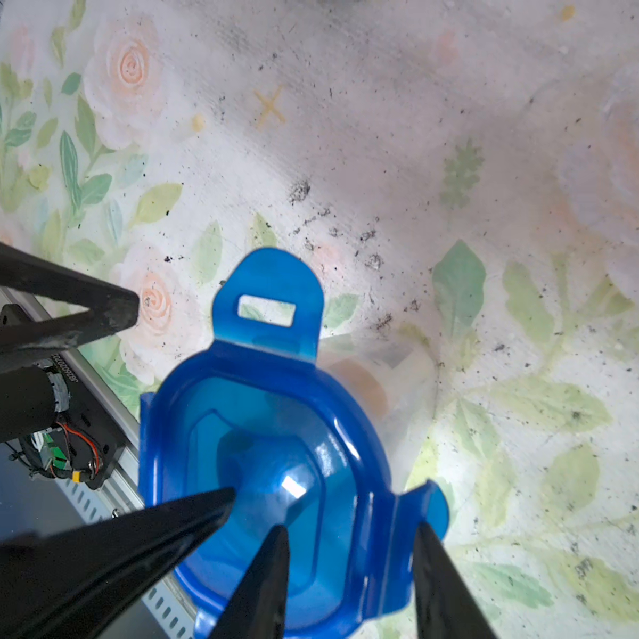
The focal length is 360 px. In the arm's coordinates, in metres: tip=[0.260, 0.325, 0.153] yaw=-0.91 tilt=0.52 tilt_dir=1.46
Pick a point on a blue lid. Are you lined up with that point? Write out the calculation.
Blue lid: at (253, 422)
Where the gripper would land: (361, 518)
Error right in the image ≈ -0.036 m
Error up in the image ≈ 0.023 m
Image right, in the arm's axes = (cos(yaw), sin(yaw)) = (cos(-0.91), sin(-0.91)) = (0.614, -0.790)
Image up, in the arm's axes = (-sin(yaw), cos(yaw)) = (0.790, 0.614)
Move = error right × image right + error up × image up = -0.036 × (0.614, -0.790) + 0.023 × (0.790, 0.614) = (-0.004, 0.043) m
New position = tip + move = (0.260, 0.325) + (-0.004, 0.043) = (0.256, 0.368) m
Distance to move = √((-0.004)² + 0.043²) = 0.043 m
Lined up (within 0.02 m)? 0.043 ≥ 0.02, so no
